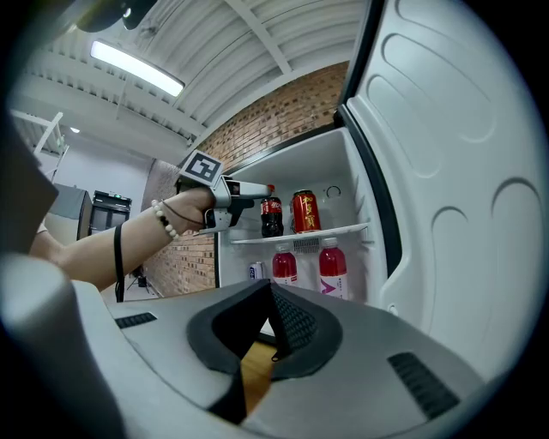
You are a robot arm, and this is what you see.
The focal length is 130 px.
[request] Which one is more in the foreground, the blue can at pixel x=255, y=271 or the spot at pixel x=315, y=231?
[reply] When the blue can at pixel x=255, y=271 and the spot at pixel x=315, y=231 are compared by distance to the camera, the closer is the spot at pixel x=315, y=231.
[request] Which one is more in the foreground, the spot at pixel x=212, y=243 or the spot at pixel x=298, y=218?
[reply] When the spot at pixel x=212, y=243 and the spot at pixel x=298, y=218 are compared by distance to the camera, the closer is the spot at pixel x=298, y=218.
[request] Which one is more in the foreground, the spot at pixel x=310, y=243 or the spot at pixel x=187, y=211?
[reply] When the spot at pixel x=310, y=243 and the spot at pixel x=187, y=211 are compared by distance to the camera, the closer is the spot at pixel x=187, y=211.
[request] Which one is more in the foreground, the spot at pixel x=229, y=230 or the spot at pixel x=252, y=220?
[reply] When the spot at pixel x=229, y=230 and the spot at pixel x=252, y=220 are compared by distance to the camera, the closer is the spot at pixel x=229, y=230.
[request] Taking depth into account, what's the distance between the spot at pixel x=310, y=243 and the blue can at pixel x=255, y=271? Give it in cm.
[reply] Measured in 3D, the distance from the spot at pixel x=310, y=243 to the blue can at pixel x=255, y=271 is 19.8 cm.
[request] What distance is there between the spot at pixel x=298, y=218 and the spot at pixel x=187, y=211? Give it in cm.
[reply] Measured point to point, the spot at pixel x=298, y=218 and the spot at pixel x=187, y=211 are 24.7 cm apart.
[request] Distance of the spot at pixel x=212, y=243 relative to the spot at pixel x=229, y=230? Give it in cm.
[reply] Going straight from the spot at pixel x=229, y=230 to the spot at pixel x=212, y=243 covers 78.0 cm.
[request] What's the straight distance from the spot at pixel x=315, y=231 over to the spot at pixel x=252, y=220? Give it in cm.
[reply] The distance from the spot at pixel x=315, y=231 to the spot at pixel x=252, y=220 is 25.6 cm.
